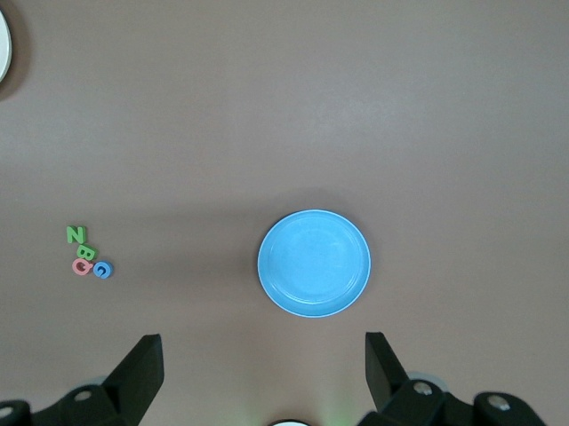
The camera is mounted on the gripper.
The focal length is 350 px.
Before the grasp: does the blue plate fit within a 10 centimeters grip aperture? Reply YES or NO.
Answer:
NO
